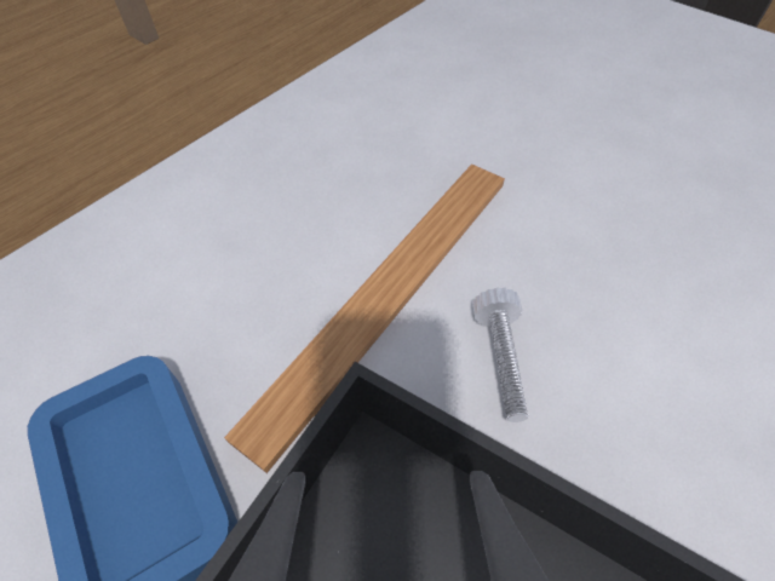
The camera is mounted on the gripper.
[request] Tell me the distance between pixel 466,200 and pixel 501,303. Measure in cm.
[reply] 7.1
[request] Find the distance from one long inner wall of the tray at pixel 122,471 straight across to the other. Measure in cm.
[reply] 3.4
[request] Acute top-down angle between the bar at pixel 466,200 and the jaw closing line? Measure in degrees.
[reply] 54
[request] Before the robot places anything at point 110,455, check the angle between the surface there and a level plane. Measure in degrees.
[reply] 0
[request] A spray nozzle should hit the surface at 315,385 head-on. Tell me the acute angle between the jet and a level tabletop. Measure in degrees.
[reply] 90
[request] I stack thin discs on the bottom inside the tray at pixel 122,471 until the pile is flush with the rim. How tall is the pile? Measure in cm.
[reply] 0.8
